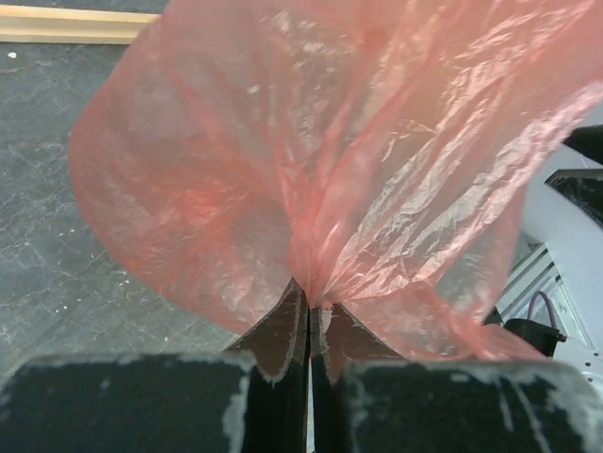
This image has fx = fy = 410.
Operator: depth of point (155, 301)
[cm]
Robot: 44.9 cm.
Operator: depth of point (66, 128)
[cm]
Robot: 44.0 cm.
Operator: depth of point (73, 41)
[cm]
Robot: 45.5 cm.
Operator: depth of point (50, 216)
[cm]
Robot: 41.8 cm.
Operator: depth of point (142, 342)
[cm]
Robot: 43.5 cm.
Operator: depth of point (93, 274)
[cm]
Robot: 42.6 cm.
